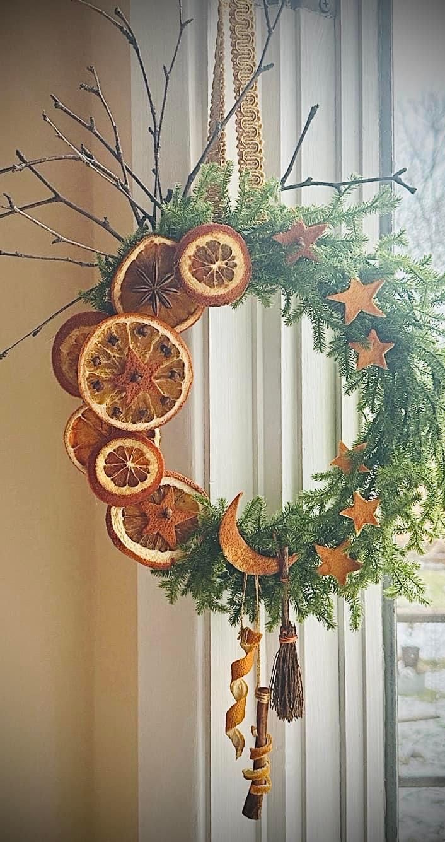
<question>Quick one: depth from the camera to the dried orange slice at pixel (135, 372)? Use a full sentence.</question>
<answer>Along the camera's viewing axis, the dried orange slice at pixel (135, 372) is 67.2 centimeters out.</answer>
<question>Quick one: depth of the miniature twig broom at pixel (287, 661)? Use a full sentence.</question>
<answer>Along the camera's viewing axis, the miniature twig broom at pixel (287, 661) is 69.9 centimeters out.</answer>
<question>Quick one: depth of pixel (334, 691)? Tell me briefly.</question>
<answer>Along the camera's viewing axis, pixel (334, 691) is 81.6 centimeters out.</answer>
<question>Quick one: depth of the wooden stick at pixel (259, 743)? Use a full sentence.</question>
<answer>Along the camera's viewing axis, the wooden stick at pixel (259, 743) is 69.8 centimeters out.</answer>
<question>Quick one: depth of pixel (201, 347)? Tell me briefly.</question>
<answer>Along the camera's viewing axis, pixel (201, 347) is 80.3 centimeters out.</answer>
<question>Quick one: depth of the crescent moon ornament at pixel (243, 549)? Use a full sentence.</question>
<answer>Along the camera's viewing axis, the crescent moon ornament at pixel (243, 549) is 69.0 centimeters out.</answer>
